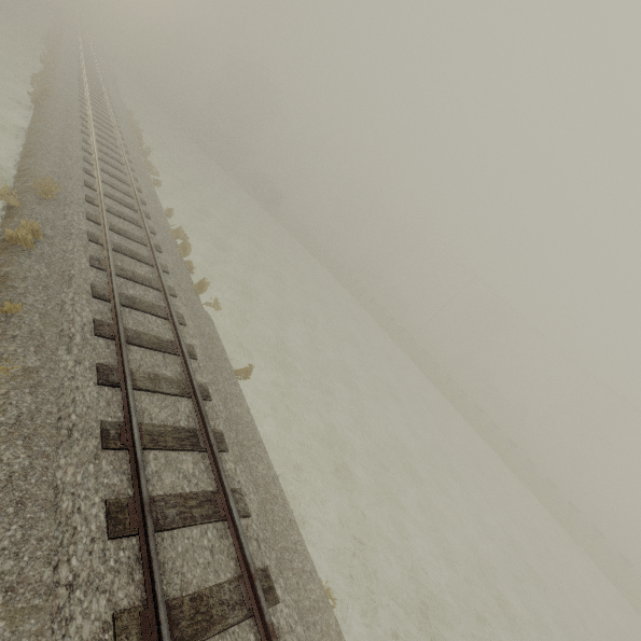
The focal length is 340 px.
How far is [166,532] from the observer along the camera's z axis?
16.8 feet

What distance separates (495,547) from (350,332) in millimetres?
16874

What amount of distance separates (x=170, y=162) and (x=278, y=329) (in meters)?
23.0

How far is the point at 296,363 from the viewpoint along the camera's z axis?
16617mm

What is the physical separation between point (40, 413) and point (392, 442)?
48.6 ft

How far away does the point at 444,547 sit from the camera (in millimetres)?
12551

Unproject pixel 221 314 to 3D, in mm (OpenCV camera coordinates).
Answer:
(-4408, -286, 15198)

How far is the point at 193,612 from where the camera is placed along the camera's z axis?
14.9ft

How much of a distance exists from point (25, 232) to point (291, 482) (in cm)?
937

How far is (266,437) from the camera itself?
421 inches

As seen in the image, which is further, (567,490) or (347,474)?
(567,490)

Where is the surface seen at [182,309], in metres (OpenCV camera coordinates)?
(-4.26, -0.33, 10.54)

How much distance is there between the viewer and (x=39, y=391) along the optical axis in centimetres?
563

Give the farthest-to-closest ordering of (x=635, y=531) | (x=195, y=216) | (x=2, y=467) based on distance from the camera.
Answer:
1. (x=635, y=531)
2. (x=195, y=216)
3. (x=2, y=467)

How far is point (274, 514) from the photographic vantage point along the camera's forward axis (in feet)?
23.1

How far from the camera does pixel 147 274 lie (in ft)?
35.2

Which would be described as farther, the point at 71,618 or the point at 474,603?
the point at 474,603

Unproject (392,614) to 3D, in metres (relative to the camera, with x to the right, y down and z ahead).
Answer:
(1.79, 7.32, 8.49)

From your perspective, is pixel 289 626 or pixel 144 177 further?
pixel 144 177

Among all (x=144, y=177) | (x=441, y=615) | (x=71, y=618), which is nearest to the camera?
(x=71, y=618)
